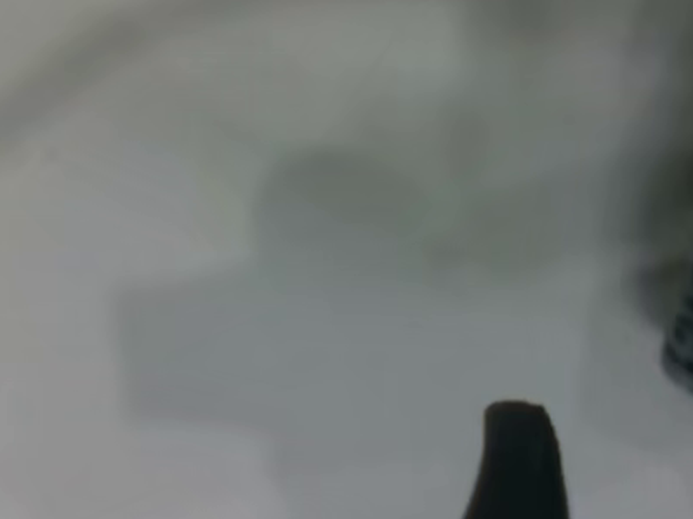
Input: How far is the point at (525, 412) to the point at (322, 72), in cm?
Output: about 4.8 centimeters
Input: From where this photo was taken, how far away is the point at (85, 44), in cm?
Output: about 13.2 centimeters
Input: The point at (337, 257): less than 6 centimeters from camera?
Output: no
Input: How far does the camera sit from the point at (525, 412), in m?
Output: about 0.119 meters
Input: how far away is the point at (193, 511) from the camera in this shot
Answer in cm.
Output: about 14.8 centimeters
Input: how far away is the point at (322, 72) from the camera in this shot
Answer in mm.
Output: about 132 millimeters
